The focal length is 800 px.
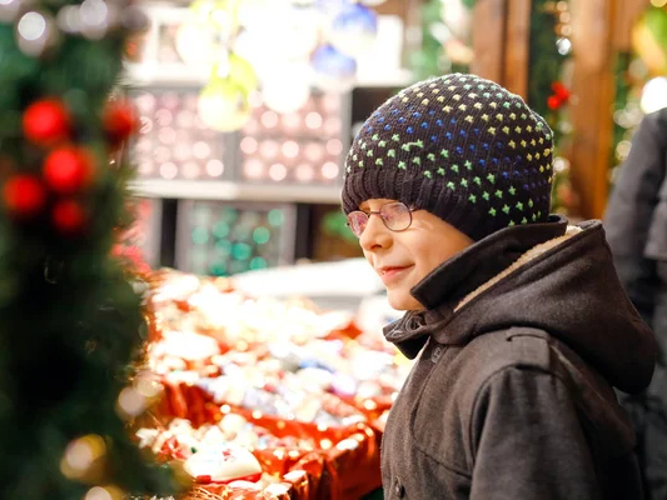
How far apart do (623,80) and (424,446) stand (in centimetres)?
447

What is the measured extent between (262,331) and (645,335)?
5.76 feet

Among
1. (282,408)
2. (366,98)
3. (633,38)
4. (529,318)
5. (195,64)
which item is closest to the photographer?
(529,318)

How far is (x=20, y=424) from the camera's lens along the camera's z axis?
2.13 feet

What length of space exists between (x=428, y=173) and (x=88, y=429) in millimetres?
546

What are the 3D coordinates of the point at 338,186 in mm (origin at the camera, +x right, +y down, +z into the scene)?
(34, -430, 5414)

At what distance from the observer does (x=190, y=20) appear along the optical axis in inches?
99.6

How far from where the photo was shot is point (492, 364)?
0.91 m

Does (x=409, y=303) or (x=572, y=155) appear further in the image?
(x=572, y=155)

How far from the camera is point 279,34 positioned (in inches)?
101

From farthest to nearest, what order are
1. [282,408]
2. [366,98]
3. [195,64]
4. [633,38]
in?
[366,98] → [633,38] → [195,64] → [282,408]

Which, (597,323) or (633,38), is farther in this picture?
(633,38)

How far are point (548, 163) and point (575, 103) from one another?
7.79 ft

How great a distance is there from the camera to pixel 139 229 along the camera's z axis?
72 cm

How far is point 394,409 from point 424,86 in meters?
0.48

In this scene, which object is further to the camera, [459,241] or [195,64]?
[195,64]

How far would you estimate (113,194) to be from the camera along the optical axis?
0.66m

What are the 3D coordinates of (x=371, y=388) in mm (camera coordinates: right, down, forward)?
(98, 360, 2067)

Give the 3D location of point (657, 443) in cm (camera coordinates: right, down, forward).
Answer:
(91, 54, 222)

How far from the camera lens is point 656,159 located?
218 cm

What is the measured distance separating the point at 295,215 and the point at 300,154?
45 cm

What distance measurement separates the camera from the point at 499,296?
38.4 inches

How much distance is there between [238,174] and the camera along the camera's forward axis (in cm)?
555
